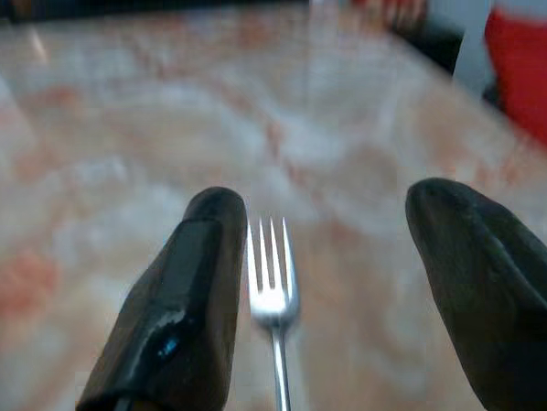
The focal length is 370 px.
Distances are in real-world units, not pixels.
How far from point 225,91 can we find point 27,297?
0.246 metres

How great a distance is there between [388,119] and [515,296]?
10.16 inches

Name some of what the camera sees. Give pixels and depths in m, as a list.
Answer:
- fork (273,303): 0.165 m

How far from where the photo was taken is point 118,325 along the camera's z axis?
0.061 m

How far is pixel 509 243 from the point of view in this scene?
0.214 feet

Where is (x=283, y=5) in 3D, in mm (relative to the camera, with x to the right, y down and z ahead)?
(22, -459, 847)

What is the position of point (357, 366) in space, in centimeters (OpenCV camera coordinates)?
(3.2, 6.2, 14.2)

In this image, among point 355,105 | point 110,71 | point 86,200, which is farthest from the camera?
point 110,71

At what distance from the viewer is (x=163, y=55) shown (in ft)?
1.544

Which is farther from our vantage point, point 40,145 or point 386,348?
point 40,145

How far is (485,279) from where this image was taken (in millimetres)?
66

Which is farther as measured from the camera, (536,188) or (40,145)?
(40,145)

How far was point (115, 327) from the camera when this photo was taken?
61mm

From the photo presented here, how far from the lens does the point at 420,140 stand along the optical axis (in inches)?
10.60

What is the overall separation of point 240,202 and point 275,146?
0.177 m

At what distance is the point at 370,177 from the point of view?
0.236m

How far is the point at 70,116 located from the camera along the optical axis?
1.083 feet

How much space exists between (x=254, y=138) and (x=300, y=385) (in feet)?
0.612
